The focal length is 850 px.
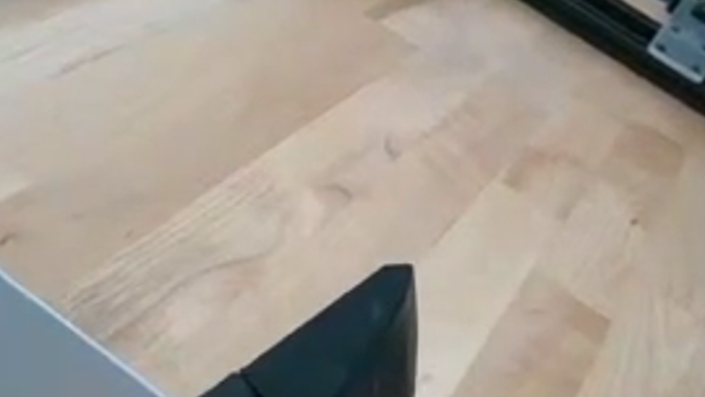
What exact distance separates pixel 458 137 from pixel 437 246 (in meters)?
0.097

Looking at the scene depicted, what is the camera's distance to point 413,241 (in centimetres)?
41.6

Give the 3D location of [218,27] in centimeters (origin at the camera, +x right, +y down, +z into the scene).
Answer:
(-7.4, -9.7, 49.4)

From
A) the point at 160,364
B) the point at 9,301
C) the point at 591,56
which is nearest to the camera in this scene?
the point at 9,301

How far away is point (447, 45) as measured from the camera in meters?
0.567

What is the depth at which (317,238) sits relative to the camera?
0.397m

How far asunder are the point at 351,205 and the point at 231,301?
8.9cm

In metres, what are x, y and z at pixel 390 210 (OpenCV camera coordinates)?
(0.020, 0.006, 0.427)

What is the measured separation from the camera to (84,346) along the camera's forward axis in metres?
0.230

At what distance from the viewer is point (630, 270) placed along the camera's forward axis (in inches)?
17.78

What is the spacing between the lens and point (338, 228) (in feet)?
1.332

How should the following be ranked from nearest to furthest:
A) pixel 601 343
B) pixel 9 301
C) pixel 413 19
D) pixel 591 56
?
1. pixel 9 301
2. pixel 601 343
3. pixel 413 19
4. pixel 591 56

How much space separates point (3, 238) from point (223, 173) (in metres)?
0.098

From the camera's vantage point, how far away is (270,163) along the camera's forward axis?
423 mm

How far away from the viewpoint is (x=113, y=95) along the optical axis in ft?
1.392

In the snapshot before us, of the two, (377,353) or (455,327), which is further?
(455,327)

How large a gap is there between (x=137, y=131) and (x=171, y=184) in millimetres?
35

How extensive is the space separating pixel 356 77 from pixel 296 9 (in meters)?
0.068

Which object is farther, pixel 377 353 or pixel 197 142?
pixel 197 142

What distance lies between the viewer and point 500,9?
0.636 metres

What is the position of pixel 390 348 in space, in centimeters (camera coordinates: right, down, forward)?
(0.4, 1.5, 8.9)

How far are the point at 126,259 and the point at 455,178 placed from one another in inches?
7.17

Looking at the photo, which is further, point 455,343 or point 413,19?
point 413,19
